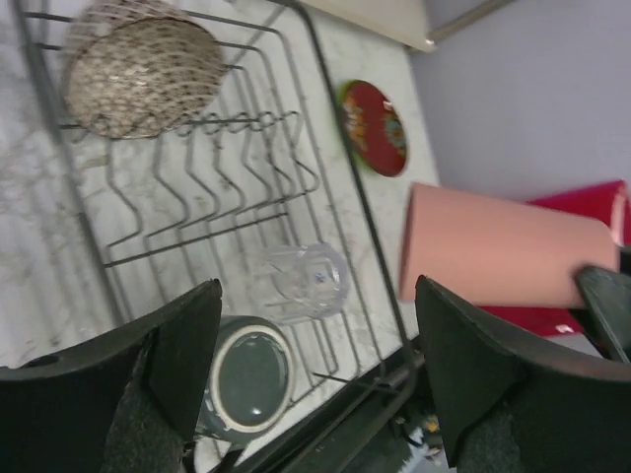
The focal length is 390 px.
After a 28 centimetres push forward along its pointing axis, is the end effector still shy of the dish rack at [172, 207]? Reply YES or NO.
NO
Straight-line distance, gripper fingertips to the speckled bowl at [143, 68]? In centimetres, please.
21.5 centimetres
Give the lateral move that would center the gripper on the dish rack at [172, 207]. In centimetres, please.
left: 13.8 centimetres
